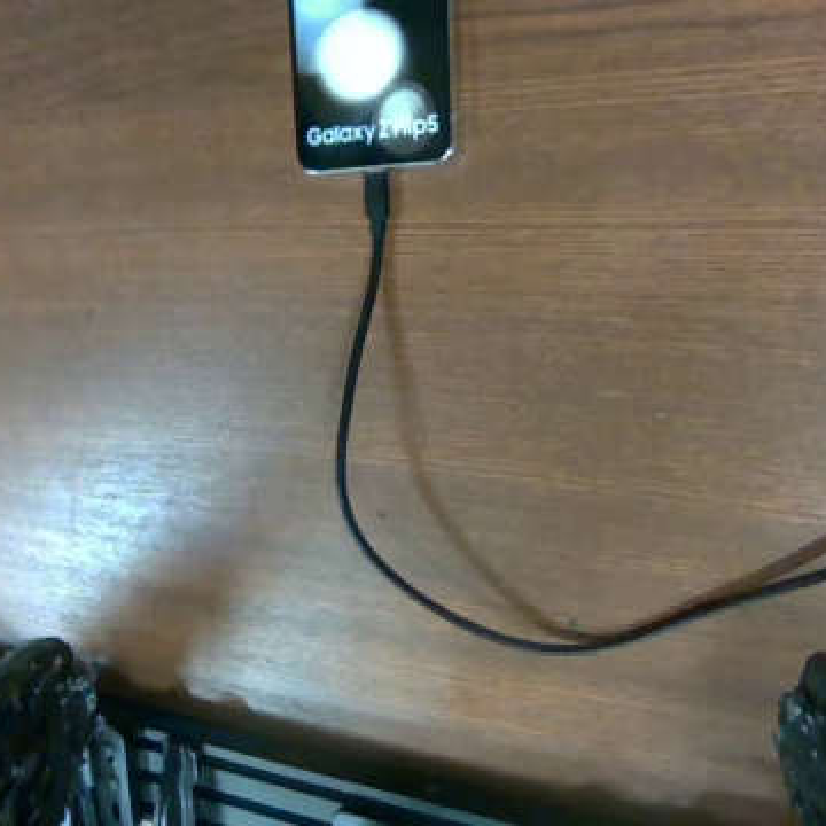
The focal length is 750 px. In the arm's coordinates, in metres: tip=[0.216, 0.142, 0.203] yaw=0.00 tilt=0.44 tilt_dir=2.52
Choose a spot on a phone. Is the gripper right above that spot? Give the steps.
Phone: at (370, 44)
Going straight down, the gripper lands at: (641, 411)
Offset right in the picture ≈ -0.112 m
Offset up in the picture ≈ 0.142 m
Picture right, in the arm's axes = (cos(yaw), sin(yaw)) = (cos(0.00), sin(0.00)) = (1.000, 0.000)
Picture up, in the arm's axes = (-sin(yaw), cos(yaw)) = (0.000, 1.000)
Move = offset right × picture right + offset up × picture up = -0.112 × (1.000, 0.000) + 0.142 × (0.000, 1.000) = (-0.112, 0.142) m
New position = tip + move = (0.216, 0.142) + (-0.112, 0.142) = (0.104, 0.284) m
Distance to move = √((-0.112)² + 0.142²) = 0.181 m
Lined up (within 0.02 m)? 0.181 ≥ 0.02, so no
